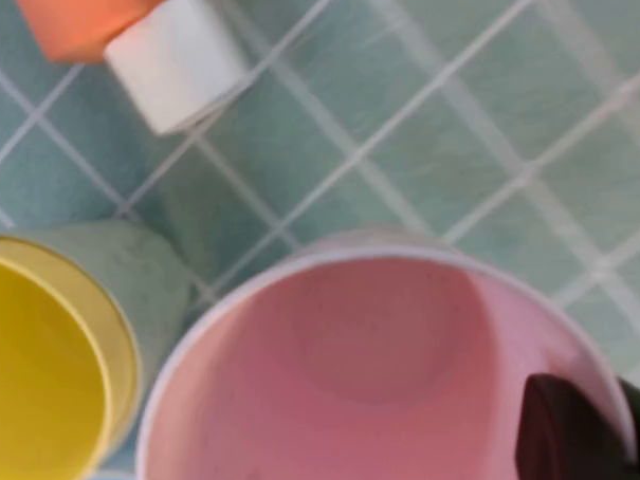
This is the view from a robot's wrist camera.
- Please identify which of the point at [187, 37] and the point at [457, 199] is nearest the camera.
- the point at [187, 37]
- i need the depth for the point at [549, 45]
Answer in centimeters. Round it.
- 24 cm
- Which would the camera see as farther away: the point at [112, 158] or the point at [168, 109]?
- the point at [112, 158]
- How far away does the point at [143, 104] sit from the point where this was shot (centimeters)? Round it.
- 23 cm
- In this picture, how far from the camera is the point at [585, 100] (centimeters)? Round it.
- 25 cm
